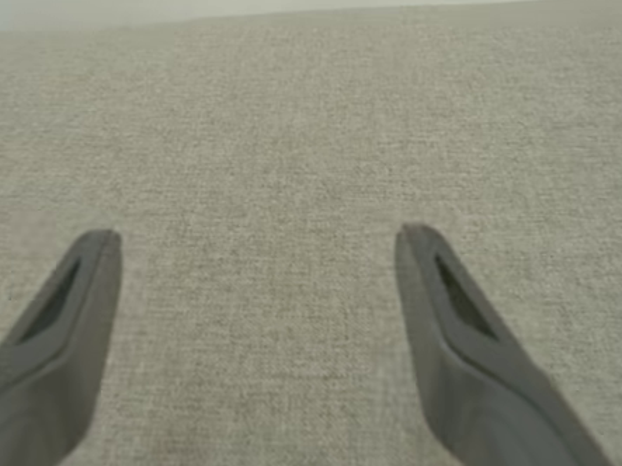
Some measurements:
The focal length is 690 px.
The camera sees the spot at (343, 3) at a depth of 52.2 cm.
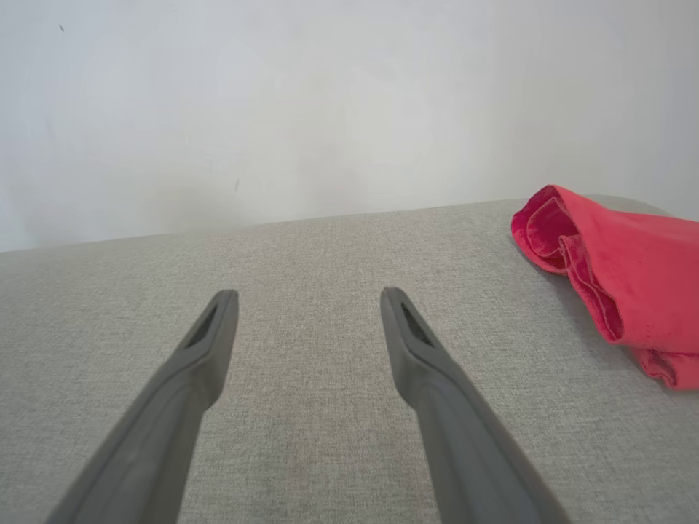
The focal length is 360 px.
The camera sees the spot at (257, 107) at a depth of 49.9 cm.
